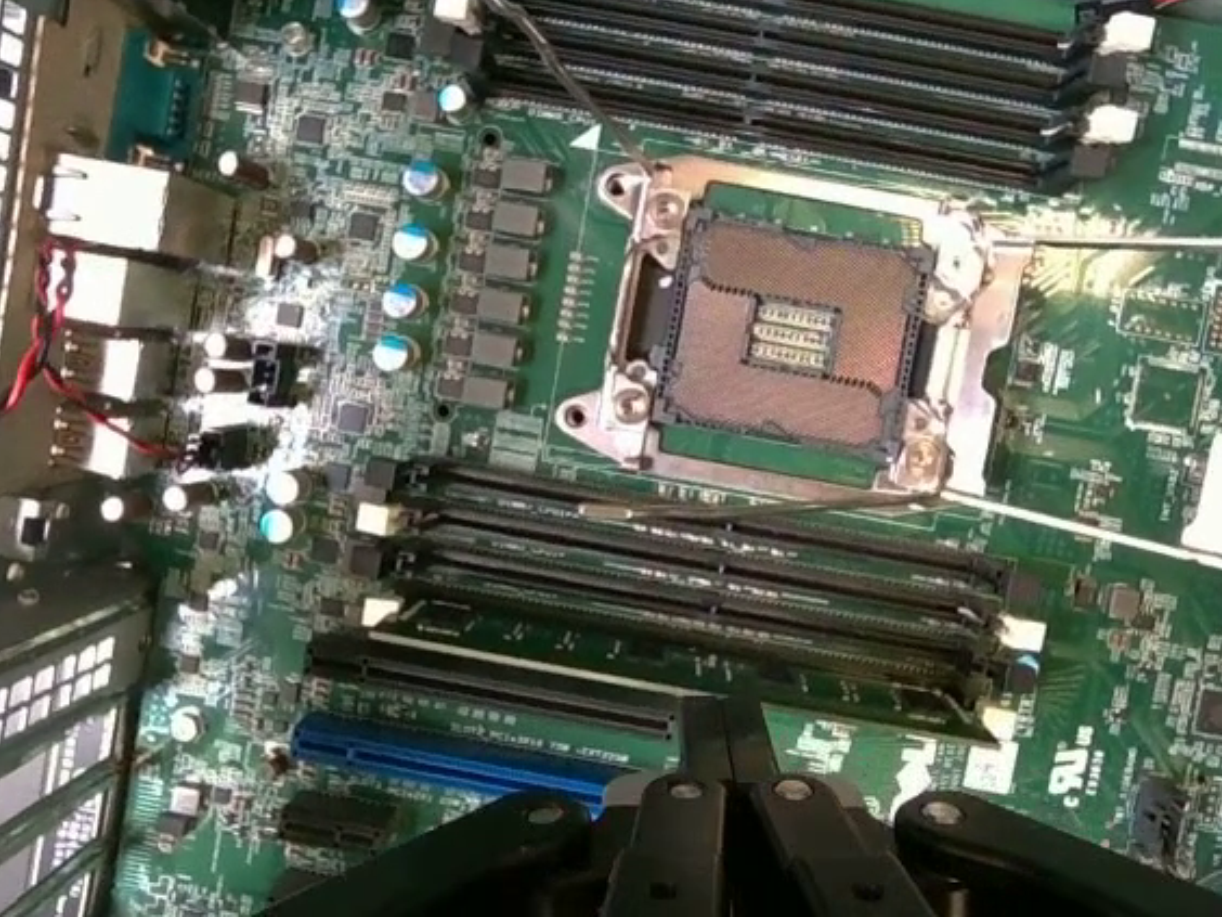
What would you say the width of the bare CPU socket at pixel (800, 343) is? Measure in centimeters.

8.6 centimeters

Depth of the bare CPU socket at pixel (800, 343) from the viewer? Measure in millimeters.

205 millimeters

